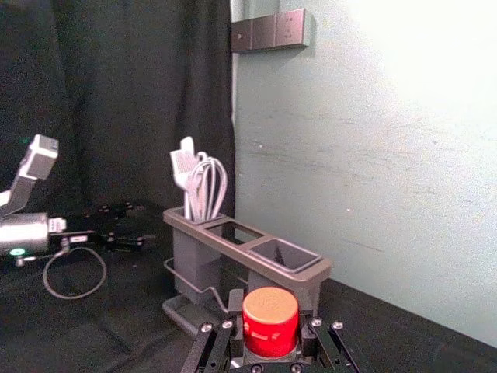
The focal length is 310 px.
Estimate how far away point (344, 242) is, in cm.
87.0
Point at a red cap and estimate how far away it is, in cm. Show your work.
Pixel: (259, 334)
Edge pixels: (270, 287), (270, 357)
Span in the image = 357 − 287 = 70 px
True span ≈ 2.7 cm
Distance from the camera = focal length × true span ÷ span in the image = 310 × 2.7 ÷ 70 = 12.0 cm
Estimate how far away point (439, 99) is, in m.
0.66
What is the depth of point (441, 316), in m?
0.74
